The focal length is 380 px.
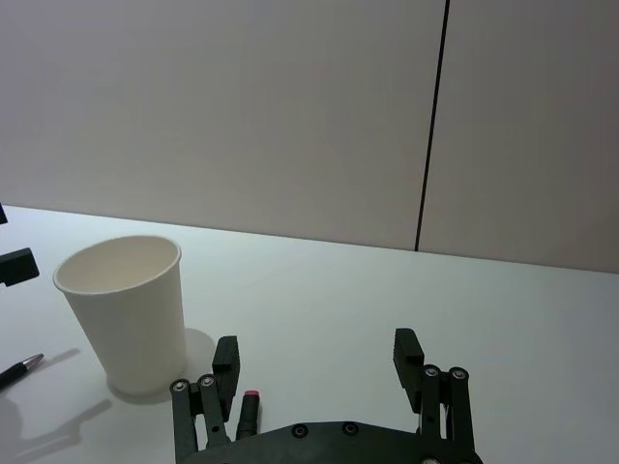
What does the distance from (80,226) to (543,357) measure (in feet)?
2.094

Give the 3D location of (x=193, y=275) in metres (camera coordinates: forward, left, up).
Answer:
(0.476, 0.142, -0.055)

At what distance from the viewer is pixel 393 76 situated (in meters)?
0.427

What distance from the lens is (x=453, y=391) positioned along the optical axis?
0.130 meters

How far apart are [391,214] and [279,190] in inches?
6.15

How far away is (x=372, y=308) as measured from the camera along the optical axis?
416mm

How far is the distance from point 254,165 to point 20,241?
36.9 centimetres

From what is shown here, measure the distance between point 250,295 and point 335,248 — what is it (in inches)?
5.63

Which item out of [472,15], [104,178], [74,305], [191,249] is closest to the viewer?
[74,305]

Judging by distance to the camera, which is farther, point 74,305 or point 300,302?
point 300,302

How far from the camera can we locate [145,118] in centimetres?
53.0

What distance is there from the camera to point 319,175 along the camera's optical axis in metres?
0.504

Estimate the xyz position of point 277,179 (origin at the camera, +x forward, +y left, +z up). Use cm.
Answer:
(52.2, 4.1, 7.3)

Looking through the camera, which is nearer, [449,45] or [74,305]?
[74,305]

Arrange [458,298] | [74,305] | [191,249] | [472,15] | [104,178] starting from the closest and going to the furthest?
[74,305] → [472,15] → [458,298] → [191,249] → [104,178]

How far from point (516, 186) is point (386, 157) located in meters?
0.156

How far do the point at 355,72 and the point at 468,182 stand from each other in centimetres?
18.8

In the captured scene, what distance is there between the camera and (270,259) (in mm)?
504

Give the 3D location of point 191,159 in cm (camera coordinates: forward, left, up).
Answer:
(54.3, 16.6, 10.4)

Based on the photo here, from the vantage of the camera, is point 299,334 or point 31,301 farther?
point 31,301

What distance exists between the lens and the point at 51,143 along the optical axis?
1.936ft

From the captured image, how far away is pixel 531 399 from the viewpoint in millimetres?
315

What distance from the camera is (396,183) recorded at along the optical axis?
1.583ft
